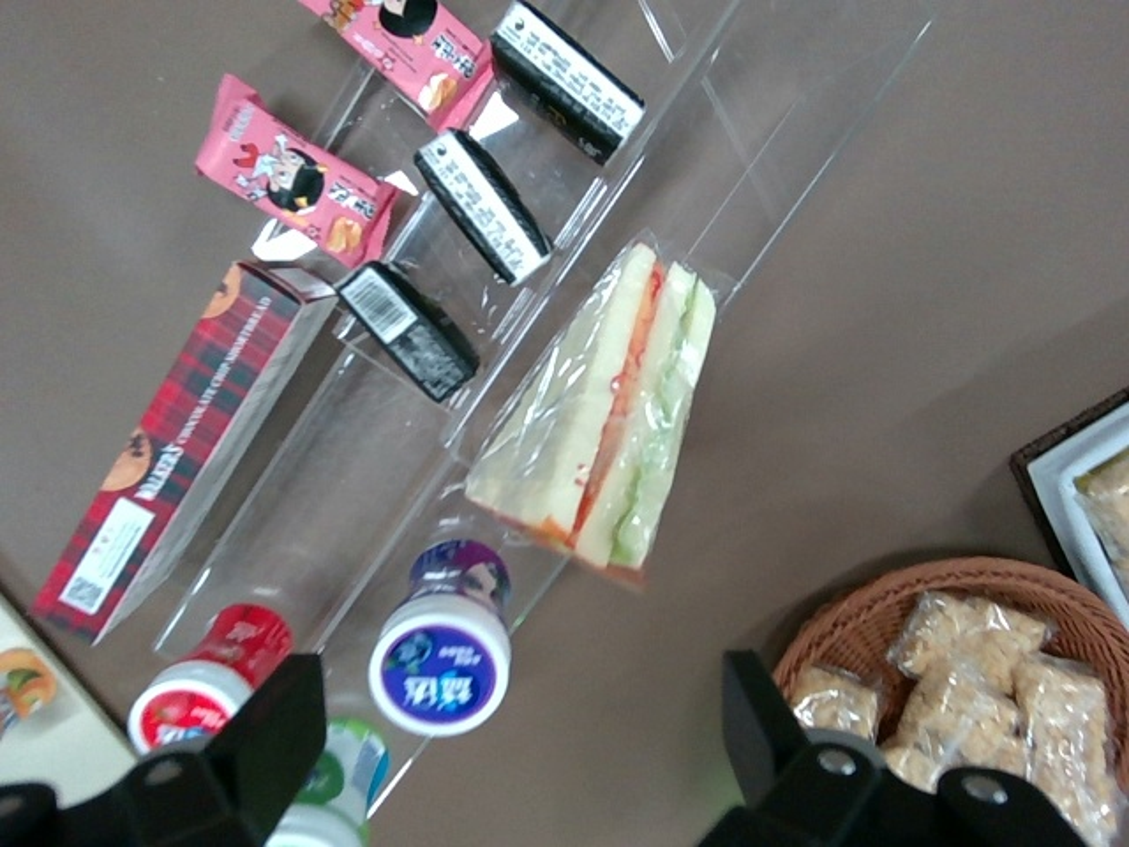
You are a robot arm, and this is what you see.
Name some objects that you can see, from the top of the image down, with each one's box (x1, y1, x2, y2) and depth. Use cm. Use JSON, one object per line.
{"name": "pink snack package", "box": [300, 0, 492, 131], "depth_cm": 36.5}
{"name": "clear acrylic display stand", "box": [157, 0, 931, 808], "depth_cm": 44.4}
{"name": "black snack package", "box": [490, 0, 646, 164], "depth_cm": 30.0}
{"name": "pink snack package", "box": [196, 74, 399, 266], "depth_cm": 38.4}
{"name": "black snack package", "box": [415, 131, 552, 284], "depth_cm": 30.9}
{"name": "wrapped sandwich", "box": [466, 242, 716, 581], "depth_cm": 23.8}
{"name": "black snack package", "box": [337, 261, 480, 402], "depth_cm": 32.6}
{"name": "red plaid cookie box", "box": [32, 263, 335, 642], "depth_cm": 35.2}
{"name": "brown wicker basket", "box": [774, 558, 1129, 789], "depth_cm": 49.4}

